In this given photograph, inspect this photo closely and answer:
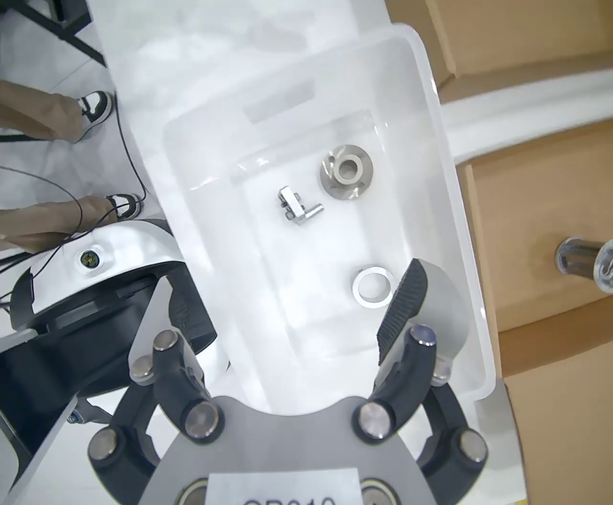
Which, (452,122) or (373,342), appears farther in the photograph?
(373,342)

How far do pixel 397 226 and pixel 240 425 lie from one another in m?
0.253

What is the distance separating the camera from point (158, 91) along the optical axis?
263 millimetres

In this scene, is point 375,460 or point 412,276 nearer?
point 375,460

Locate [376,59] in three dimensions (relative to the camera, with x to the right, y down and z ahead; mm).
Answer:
(54, -139, 157)

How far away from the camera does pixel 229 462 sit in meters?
0.050

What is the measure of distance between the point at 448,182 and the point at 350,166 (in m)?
0.102

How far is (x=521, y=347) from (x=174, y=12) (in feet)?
1.806

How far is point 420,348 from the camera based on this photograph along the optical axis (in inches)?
2.82

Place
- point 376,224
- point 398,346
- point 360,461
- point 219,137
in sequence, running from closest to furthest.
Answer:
point 360,461 → point 398,346 → point 219,137 → point 376,224

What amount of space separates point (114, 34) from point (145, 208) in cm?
68.7

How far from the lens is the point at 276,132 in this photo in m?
0.245

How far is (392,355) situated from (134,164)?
3.372 feet

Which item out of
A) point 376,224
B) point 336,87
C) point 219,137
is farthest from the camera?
point 376,224

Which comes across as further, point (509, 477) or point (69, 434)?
point (69, 434)

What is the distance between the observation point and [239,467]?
0.049 metres

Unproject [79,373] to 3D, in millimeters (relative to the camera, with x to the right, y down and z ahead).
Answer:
(-536, 298, 525)

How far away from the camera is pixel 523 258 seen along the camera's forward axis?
254 mm

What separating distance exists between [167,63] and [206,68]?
0.050 metres

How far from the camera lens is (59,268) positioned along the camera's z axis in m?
0.590

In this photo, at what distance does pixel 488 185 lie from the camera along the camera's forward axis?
0.246m

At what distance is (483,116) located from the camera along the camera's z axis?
0.233 meters

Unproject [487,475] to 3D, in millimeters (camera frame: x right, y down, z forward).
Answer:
(279, 334, 306)
